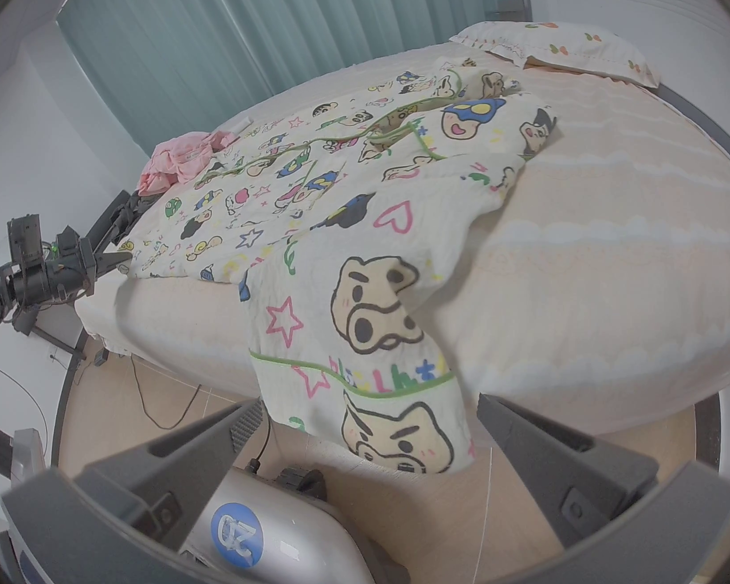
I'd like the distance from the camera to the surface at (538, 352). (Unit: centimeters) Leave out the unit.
9
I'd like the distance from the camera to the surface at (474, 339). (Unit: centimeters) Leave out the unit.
10
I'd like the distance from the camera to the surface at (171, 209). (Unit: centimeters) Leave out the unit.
34
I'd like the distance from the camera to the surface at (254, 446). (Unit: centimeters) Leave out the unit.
50
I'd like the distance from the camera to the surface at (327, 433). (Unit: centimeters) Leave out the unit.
10
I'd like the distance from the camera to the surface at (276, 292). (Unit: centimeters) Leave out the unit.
13
